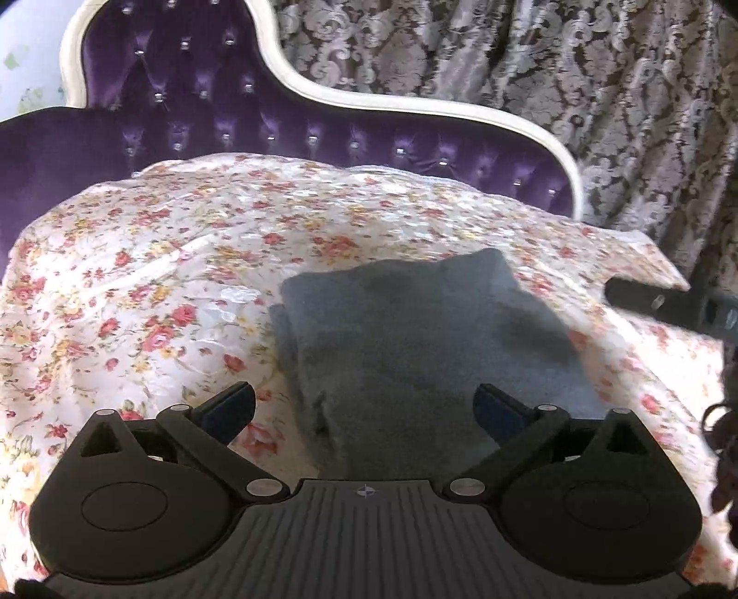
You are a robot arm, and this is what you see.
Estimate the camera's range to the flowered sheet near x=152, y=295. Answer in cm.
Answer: 26.7 centimetres
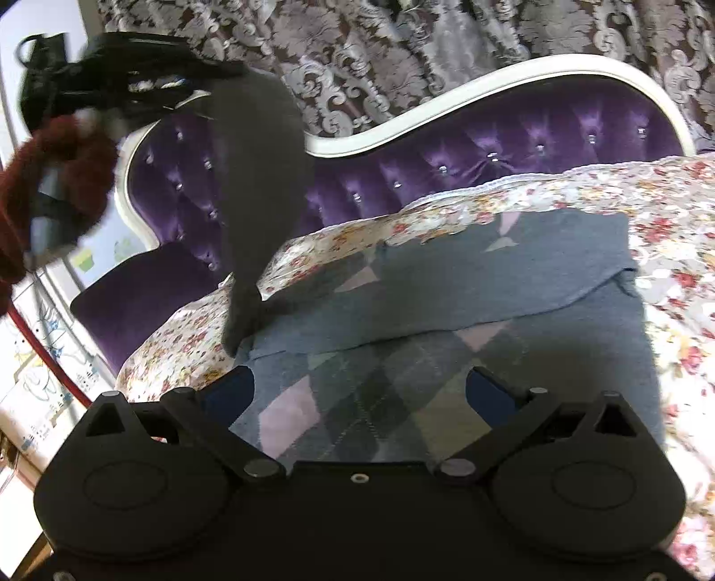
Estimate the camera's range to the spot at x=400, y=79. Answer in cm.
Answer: 52.3 centimetres
